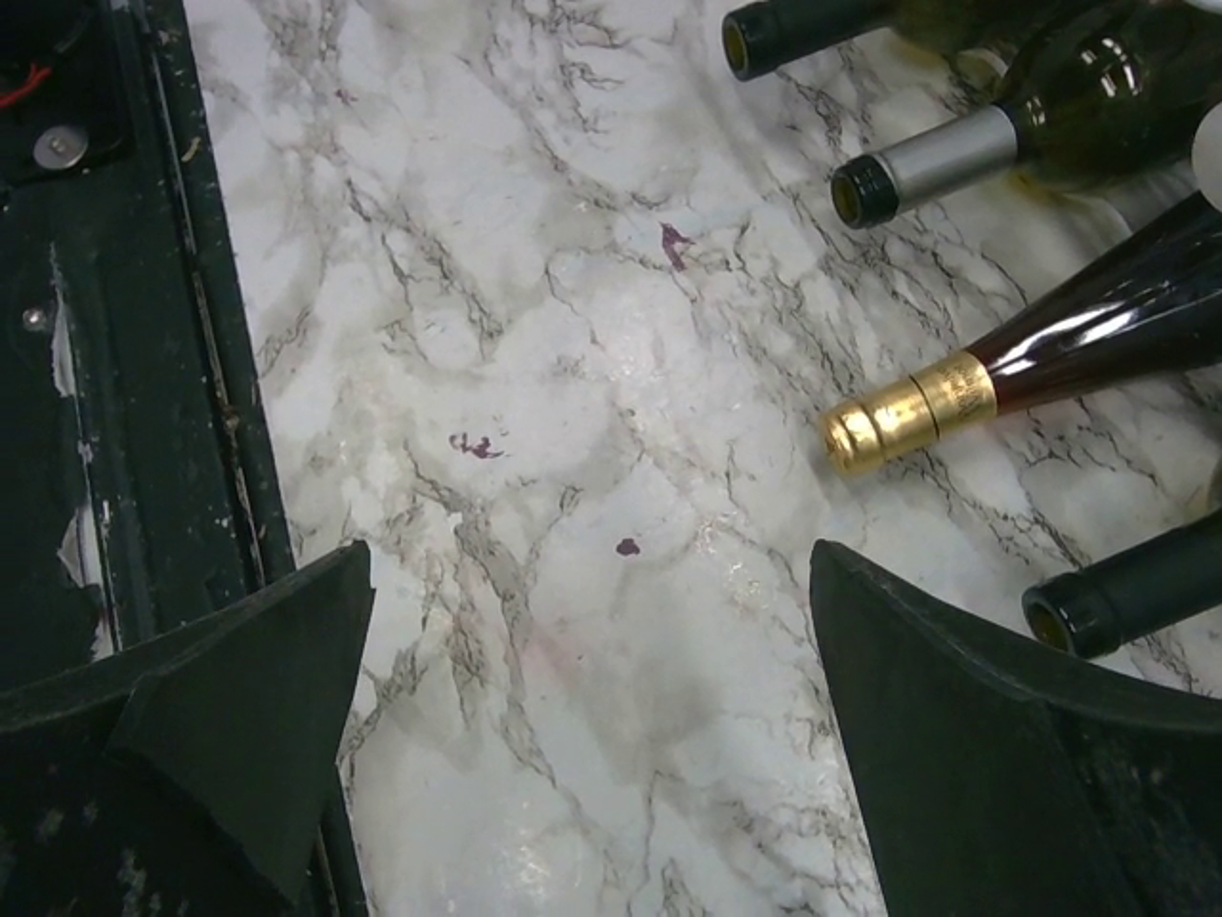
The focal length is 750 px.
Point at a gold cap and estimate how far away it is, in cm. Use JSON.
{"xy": [948, 396], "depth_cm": 28.4}
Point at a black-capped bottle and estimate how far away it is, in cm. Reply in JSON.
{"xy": [770, 33], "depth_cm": 32.2}
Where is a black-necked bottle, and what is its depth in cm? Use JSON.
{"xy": [1104, 96], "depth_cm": 28.9}
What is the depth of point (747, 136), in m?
0.373
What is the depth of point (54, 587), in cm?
32.9
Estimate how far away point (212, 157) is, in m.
0.401
